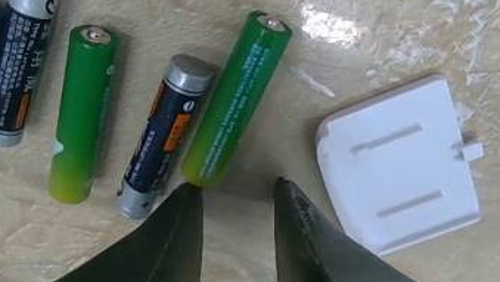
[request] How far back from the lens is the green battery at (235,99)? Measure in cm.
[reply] 12.4
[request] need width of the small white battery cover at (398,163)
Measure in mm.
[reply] 36
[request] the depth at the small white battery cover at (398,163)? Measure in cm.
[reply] 14.5
